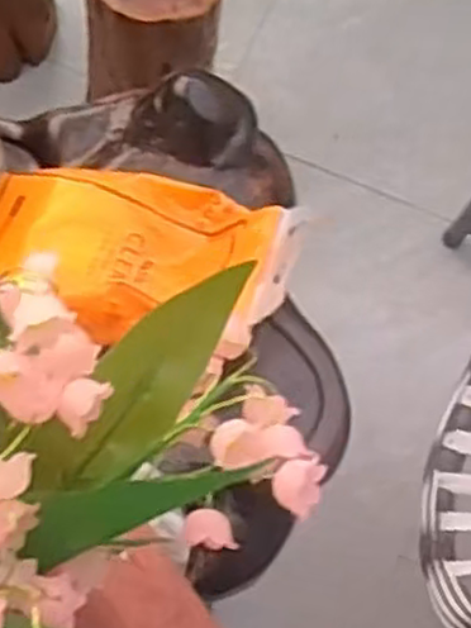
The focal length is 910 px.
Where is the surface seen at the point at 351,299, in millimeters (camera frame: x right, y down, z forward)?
(194, -22, 1590)

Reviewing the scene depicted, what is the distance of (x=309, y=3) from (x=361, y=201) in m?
0.412

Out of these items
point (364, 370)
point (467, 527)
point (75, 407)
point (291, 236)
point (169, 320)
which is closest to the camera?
point (75, 407)

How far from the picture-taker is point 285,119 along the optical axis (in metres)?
1.720

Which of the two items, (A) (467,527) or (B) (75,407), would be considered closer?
(B) (75,407)

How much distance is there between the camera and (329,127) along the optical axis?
5.667 feet

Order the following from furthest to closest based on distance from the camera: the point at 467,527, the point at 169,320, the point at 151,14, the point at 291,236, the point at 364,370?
the point at 364,370
the point at 151,14
the point at 467,527
the point at 291,236
the point at 169,320

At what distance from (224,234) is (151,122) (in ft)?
0.528

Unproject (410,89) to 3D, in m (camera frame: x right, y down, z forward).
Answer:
(0.315, -0.406, 1.746)

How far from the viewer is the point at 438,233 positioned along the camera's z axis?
164.5 centimetres

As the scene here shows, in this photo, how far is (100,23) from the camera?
1.345 meters

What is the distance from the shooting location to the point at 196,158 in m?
0.915

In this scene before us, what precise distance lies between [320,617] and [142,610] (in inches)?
43.13

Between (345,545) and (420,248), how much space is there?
21.02 inches

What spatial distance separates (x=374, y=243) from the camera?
162.8cm

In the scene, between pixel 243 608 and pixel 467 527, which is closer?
pixel 467 527

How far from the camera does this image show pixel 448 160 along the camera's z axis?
1713mm

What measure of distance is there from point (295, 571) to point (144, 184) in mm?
778

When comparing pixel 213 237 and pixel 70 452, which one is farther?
pixel 213 237

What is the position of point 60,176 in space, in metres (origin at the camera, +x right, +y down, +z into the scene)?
(-0.166, -0.129, 0.862)

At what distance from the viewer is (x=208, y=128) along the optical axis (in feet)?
3.004

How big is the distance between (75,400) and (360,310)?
4.467 feet

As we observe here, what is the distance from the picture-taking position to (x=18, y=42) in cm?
160.5
